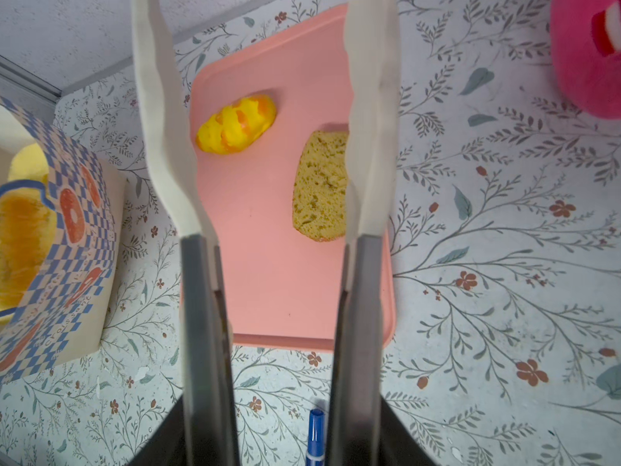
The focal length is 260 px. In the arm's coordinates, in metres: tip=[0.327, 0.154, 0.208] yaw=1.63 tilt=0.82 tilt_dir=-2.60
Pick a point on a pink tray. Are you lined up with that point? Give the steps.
Pink tray: at (280, 269)
Spot straight below the gripper: (279, 375)
Offset right in the picture ≈ -0.091 m
Offset up in the picture ≈ 0.053 m
Picture right, in the arm's axes = (cos(yaw), sin(yaw)) = (cos(1.63), sin(1.63)) = (-0.059, 0.998)
Picture up, in the arm's axes = (-sin(yaw), cos(yaw)) = (-0.998, -0.059)
Move = offset right × picture right + offset up × picture up = -0.091 × (-0.059, 0.998) + 0.053 × (-0.998, -0.059) = (-0.048, -0.094) m
New position = tip + move = (0.327, 0.154) + (-0.048, -0.094) = (0.279, 0.060) m
Distance to move = √((-0.048)² + (-0.094)²) = 0.106 m
Lined up (within 0.02 m)? 0.106 ≥ 0.02, so no
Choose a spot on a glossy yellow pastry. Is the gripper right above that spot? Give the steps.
Glossy yellow pastry: at (241, 122)
Spot straight below the gripper: (279, 375)
Offset right in the picture ≈ -0.124 m
Offset up in the picture ≈ 0.223 m
Picture right, in the arm's axes = (cos(yaw), sin(yaw)) = (cos(1.63), sin(1.63)) = (-0.059, 0.998)
Picture up, in the arm's axes = (-sin(yaw), cos(yaw)) = (-0.998, -0.059)
Move = offset right × picture right + offset up × picture up = -0.124 × (-0.059, 0.998) + 0.223 × (-0.998, -0.059) = (-0.215, -0.137) m
New position = tip + move = (0.327, 0.154) + (-0.215, -0.137) = (0.112, 0.017) m
Distance to move = √((-0.215)² + (-0.137)²) = 0.255 m
Lined up (within 0.02 m)? 0.255 ≥ 0.02, so no
